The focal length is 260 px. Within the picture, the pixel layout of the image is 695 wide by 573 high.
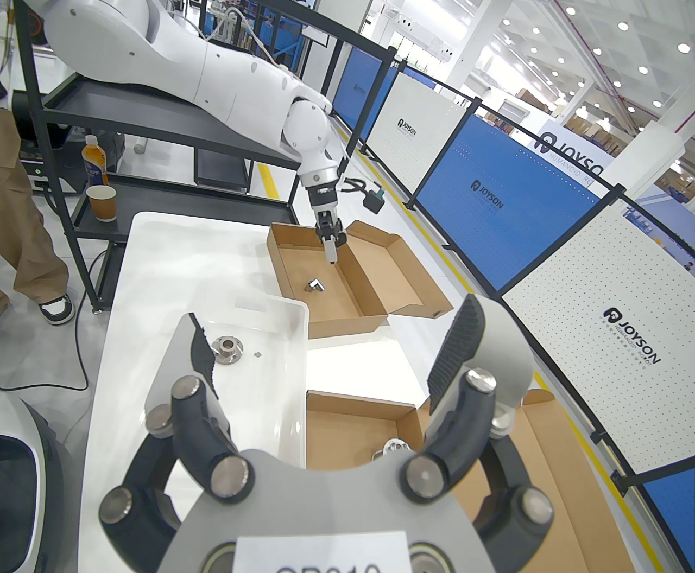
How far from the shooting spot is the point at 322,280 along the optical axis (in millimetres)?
653

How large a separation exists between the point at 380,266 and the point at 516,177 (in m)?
1.530

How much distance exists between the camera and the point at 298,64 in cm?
317.8

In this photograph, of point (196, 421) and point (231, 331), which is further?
point (231, 331)

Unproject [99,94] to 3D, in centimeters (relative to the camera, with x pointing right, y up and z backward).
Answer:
(-62.9, 48.2, -59.6)

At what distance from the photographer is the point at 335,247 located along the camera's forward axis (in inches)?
21.23

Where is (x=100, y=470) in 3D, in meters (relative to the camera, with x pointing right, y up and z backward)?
(-0.289, -0.224, -0.280)

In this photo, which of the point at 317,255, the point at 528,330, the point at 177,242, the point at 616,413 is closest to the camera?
the point at 177,242

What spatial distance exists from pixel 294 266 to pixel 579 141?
345.3 centimetres

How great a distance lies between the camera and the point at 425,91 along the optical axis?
7.239ft

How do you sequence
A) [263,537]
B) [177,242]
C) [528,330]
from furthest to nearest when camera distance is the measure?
1. [528,330]
2. [177,242]
3. [263,537]

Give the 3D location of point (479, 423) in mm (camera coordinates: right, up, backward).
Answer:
(36, -38, -67)

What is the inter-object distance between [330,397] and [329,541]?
390mm

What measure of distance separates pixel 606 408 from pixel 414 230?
160.2 centimetres

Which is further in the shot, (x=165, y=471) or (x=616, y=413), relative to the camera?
(x=616, y=413)

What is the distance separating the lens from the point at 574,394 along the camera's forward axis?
4.527 ft

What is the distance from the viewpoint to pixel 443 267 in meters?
1.906

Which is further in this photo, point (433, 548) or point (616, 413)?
point (616, 413)

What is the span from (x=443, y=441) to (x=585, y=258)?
6.025 feet

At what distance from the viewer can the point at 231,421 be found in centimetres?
38.3

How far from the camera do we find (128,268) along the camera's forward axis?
463 millimetres

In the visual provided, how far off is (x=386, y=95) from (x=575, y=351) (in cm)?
276.8

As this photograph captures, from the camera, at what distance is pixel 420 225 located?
221.5 cm
